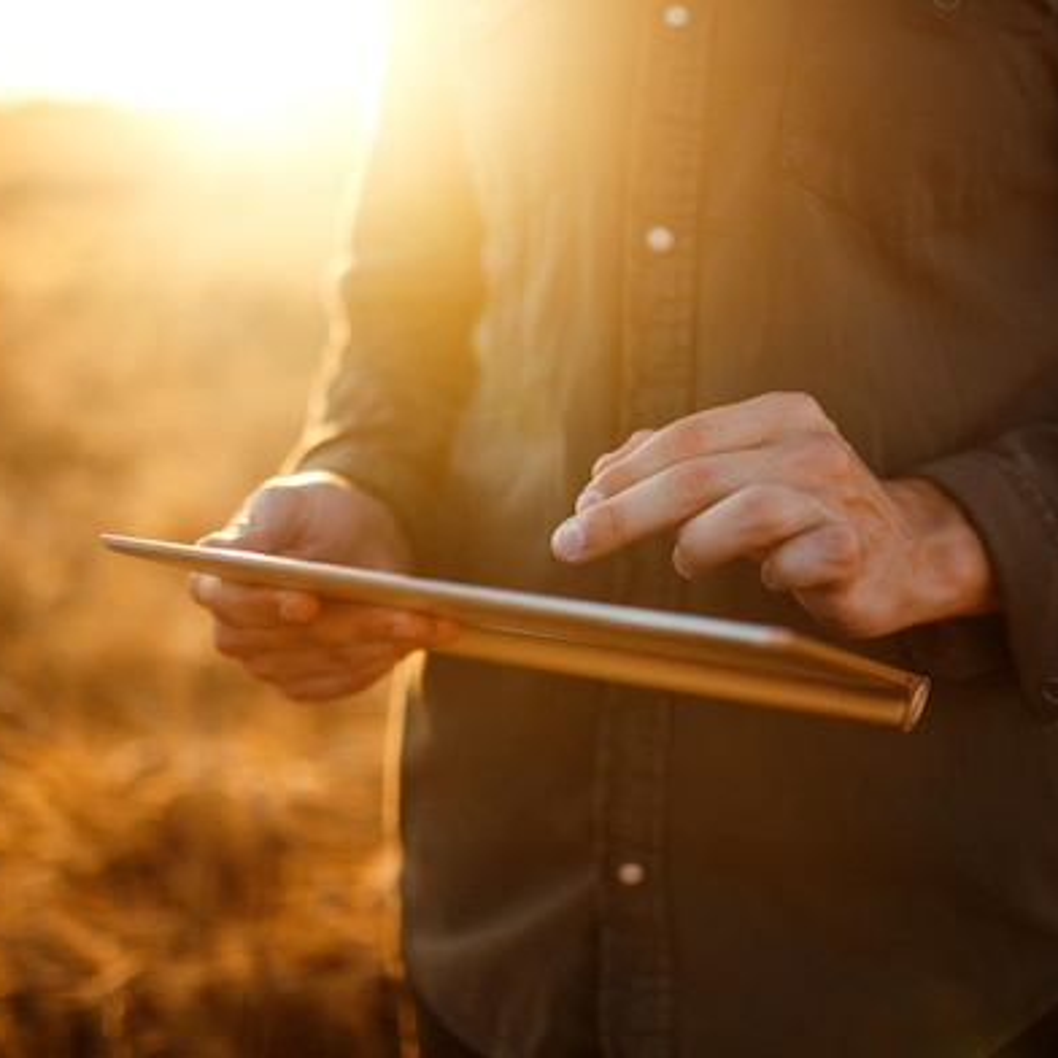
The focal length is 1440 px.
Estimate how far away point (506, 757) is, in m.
0.584
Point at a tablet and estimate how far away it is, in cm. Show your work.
Pixel: (595, 632)
Opposite edges: (109, 543), (919, 697)
Span in pixels = √((919 - 109)² + (697 - 543)²) = 825 px
Actual span ≈ 22.1 cm
Depth = focal length × actual span / span in pixels = 1440 × 22.1 / 825 = 38.6 cm
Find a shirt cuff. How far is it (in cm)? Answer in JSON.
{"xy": [1035, 584], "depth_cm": 46.7}
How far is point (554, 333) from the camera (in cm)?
56.1
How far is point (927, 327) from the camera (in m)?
0.514
